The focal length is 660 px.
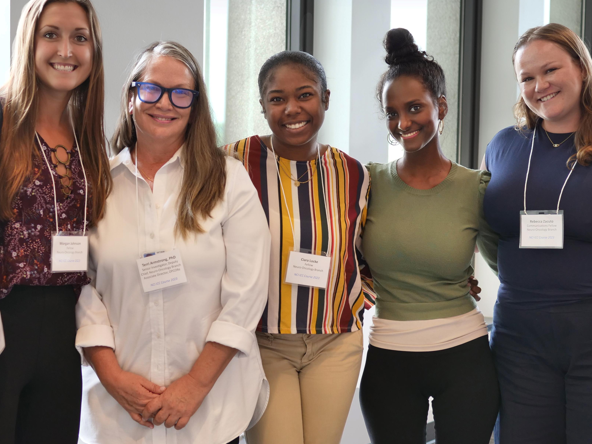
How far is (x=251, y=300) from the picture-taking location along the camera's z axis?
1.72 meters

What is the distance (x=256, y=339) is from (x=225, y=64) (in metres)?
1.89

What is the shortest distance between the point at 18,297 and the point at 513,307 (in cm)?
143

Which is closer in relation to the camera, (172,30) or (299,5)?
(172,30)

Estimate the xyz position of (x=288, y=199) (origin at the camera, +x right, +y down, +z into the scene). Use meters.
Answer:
(-0.02, -0.07, 2.00)

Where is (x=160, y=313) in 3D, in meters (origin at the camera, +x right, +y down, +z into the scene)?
(-0.35, 0.24, 1.70)

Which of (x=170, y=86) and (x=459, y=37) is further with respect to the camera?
(x=459, y=37)

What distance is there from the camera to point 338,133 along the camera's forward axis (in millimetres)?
3847

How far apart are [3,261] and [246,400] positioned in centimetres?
73

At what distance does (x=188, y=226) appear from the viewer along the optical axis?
1.70 metres

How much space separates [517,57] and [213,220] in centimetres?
113

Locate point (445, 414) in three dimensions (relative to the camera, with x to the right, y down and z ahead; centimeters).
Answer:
(44, 57, 200)

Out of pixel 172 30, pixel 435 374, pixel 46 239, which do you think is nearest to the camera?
pixel 46 239

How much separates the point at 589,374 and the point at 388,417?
1.91ft

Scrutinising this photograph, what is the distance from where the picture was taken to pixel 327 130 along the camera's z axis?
12.8 ft

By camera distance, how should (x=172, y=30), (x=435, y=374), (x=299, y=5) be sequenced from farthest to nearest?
(x=299, y=5) → (x=172, y=30) → (x=435, y=374)

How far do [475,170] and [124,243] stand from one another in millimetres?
1434

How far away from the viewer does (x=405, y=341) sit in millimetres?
2017

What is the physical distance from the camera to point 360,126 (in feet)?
12.6

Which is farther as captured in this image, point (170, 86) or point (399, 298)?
point (399, 298)

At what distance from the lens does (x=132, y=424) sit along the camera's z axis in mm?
1703

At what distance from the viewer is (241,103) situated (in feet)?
11.4

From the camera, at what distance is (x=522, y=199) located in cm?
203
